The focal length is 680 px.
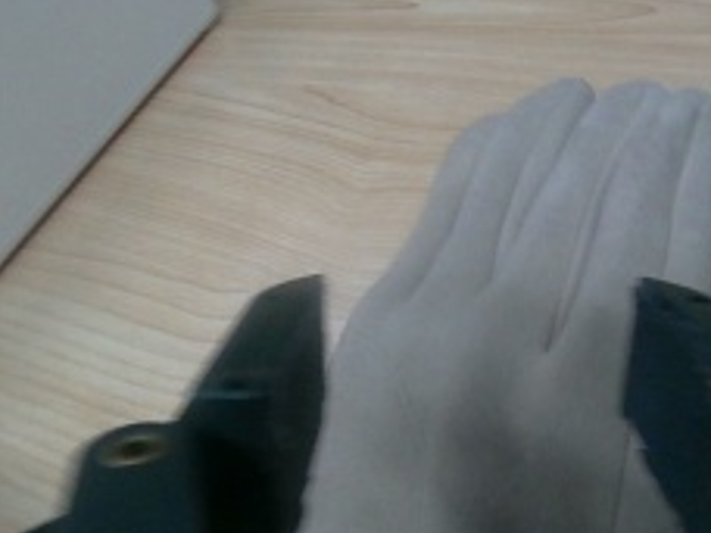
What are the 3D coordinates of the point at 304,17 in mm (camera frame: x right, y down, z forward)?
(-23, -112, 314)

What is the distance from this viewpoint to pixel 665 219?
0.441 ft

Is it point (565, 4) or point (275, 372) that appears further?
point (565, 4)

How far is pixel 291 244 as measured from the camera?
0.745ft

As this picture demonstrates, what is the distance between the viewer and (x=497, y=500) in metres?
0.113

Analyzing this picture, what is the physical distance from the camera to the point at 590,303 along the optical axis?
0.129 meters

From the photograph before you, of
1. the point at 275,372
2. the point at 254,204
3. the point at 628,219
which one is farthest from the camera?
the point at 254,204

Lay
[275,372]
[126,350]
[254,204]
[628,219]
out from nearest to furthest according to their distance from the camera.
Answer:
[275,372] → [628,219] → [126,350] → [254,204]

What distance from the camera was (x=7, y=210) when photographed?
26.0 cm

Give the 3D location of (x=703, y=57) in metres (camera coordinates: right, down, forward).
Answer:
(0.119, -0.071, 0.226)

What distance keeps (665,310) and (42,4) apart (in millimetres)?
250

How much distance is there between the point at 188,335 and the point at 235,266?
0.091ft

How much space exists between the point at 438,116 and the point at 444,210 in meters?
0.074

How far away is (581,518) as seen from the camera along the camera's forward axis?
4.09 inches

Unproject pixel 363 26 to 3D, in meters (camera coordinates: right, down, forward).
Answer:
(0.004, -0.103, 0.296)

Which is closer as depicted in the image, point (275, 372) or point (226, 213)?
point (275, 372)

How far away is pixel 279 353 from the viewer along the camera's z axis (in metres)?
0.079

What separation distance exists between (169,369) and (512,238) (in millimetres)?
114

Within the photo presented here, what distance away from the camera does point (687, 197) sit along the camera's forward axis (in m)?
0.136

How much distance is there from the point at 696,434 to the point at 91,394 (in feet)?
0.608

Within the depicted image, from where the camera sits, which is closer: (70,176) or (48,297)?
(48,297)

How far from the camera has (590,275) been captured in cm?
13.4
